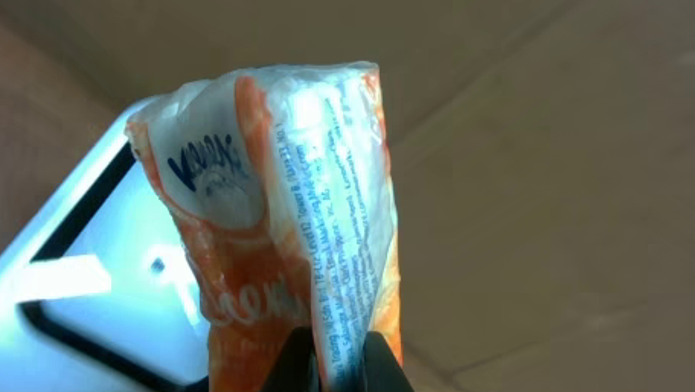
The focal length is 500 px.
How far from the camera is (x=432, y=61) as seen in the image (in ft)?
0.664

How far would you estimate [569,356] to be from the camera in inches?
10.98

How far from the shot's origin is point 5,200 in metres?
0.216

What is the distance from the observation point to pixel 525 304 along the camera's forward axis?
26.6cm

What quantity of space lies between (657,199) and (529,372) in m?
0.143

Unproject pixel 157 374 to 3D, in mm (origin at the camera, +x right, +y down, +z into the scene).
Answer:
(-59, 55, 156)

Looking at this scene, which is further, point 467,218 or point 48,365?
point 467,218

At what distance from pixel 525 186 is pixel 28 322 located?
19.3 centimetres

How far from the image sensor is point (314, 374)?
3.16 inches

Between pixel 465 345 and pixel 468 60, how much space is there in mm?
181

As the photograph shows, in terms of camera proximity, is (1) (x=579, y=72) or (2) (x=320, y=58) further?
(2) (x=320, y=58)

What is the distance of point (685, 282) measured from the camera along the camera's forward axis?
224mm

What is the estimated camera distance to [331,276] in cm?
7.8

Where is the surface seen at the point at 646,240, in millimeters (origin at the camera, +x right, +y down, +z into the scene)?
(133, 19, 218)

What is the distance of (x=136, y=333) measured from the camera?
0.156 m

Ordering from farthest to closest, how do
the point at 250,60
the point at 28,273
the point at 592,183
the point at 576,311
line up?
the point at 576,311 → the point at 250,60 → the point at 592,183 → the point at 28,273

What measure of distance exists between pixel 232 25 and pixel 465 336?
8.52 inches

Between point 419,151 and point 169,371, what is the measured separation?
138mm

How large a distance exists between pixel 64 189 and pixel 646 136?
209 millimetres

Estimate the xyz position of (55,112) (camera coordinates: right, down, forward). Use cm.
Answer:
(-14.8, -4.3, 24.9)

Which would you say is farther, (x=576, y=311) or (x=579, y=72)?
(x=576, y=311)

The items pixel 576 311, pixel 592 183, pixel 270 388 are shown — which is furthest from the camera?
pixel 576 311

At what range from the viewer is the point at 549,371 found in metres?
0.293
